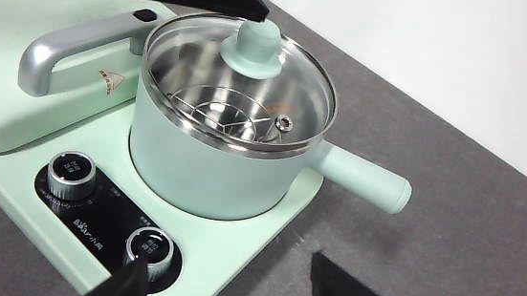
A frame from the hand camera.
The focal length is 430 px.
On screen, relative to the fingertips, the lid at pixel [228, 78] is higher.
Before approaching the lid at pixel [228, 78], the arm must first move 0.1 centimeters to the left and 1.4 centimeters up.
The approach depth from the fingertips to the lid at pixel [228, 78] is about 23.3 centimeters.
